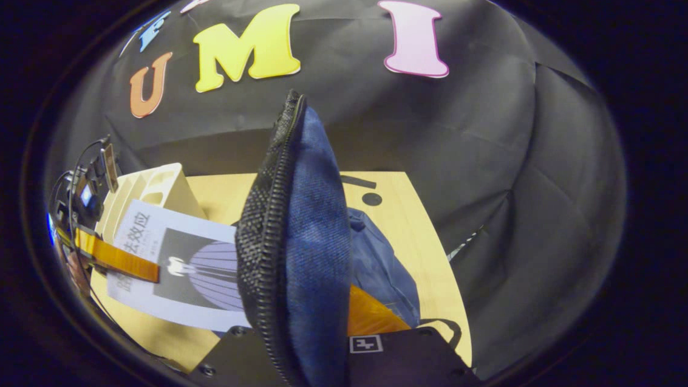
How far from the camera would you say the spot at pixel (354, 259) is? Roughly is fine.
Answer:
Around 35 cm.
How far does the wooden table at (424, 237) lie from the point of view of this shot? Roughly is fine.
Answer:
Around 45 cm.
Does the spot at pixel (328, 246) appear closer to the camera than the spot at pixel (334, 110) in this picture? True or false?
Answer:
True.
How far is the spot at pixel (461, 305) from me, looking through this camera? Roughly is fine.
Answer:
Around 29 cm.
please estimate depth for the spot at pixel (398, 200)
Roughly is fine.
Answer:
Around 56 cm.
